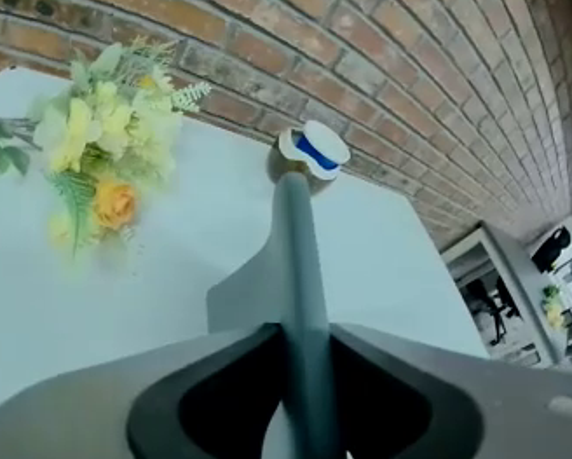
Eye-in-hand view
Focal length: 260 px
Input: distance from camera to the point at (x=187, y=13)? Answer in a sentence.
Output: Its depth is about 30.4 cm.
Input: Verify: the point at (x=463, y=341) has smaller depth from the camera than the point at (x=114, y=355). Write 1 for yes and 0 for no.
Output: 0
Input: What's the distance from my viewpoint to the point at (x=238, y=131)? Answer in a sentence.
Output: Its depth is about 50.6 cm.
Input: Which is closer: the point at (x=476, y=86), the point at (x=503, y=196)? Answer in a sentence.
Output: The point at (x=476, y=86) is closer to the camera.
Input: Estimate the camera's range to the point at (x=234, y=168). Tell me briefly.
Output: 33.7 cm, roughly.
Input: Estimate the real-world distance between the point at (x=238, y=131) and the point at (x=234, y=168). Tell me briefly.
Output: 20.8 cm or so.
